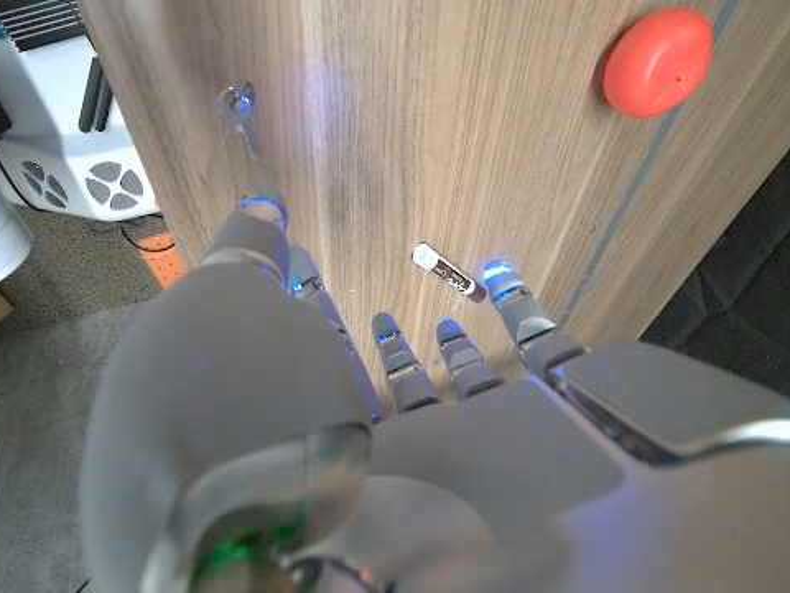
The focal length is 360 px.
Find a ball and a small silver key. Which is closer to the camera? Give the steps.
Ball: pixel (655, 60), depth ≈ 25.6 cm
Small silver key: pixel (241, 112), depth ≈ 22.2 cm
Comparison: 22.2 < 25.6
Closer to the camera: small silver key
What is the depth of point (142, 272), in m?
1.27
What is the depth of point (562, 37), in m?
0.27
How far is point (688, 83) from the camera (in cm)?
26.4
